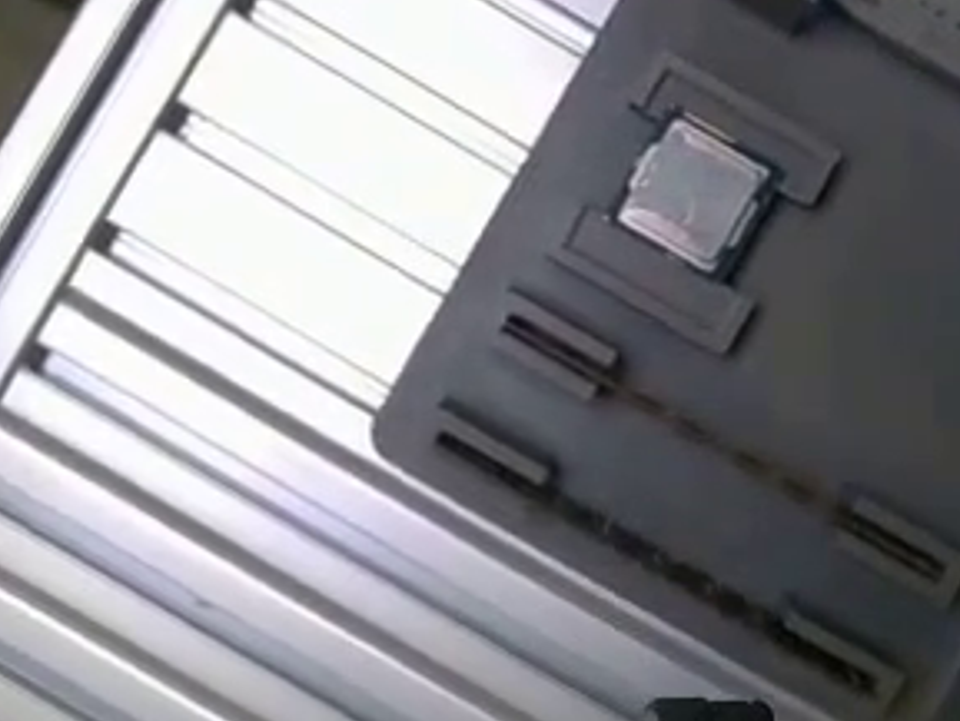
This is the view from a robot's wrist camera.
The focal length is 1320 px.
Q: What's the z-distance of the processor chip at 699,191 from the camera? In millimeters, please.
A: 356 millimeters
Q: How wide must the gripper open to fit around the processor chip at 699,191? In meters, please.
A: 0.034 meters
